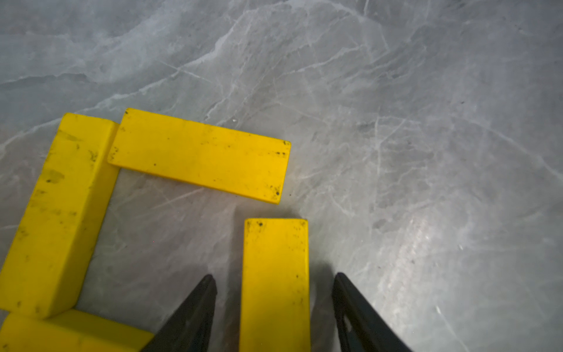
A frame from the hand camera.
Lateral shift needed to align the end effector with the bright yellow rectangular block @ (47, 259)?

left 107 millimeters

